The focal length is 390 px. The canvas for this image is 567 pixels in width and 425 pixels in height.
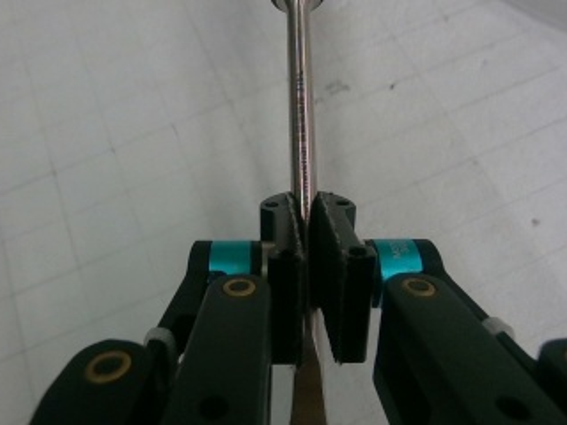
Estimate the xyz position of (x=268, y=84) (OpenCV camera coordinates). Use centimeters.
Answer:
(-0.6, -5.0, 15.1)

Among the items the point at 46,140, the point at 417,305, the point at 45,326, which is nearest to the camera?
the point at 417,305

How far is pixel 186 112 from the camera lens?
0.147 m

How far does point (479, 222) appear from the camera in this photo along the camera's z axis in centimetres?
13.3

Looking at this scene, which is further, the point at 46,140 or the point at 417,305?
the point at 46,140

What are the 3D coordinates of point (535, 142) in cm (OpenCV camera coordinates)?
(9.0, -2.5, 14.2)

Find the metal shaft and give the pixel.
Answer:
(298, 98)

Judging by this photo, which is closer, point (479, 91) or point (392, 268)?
point (392, 268)

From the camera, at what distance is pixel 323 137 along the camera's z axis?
0.143 metres

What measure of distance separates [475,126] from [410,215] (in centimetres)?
4.3

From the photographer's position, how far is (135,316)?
0.124 m

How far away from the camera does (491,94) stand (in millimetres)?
148

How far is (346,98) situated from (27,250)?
0.129 m

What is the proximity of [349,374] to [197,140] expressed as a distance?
0.314ft

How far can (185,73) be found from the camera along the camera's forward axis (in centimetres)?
15.3

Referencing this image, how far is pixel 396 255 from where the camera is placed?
7.9 centimetres

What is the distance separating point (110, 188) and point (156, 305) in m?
0.047

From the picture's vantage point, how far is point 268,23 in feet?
0.526
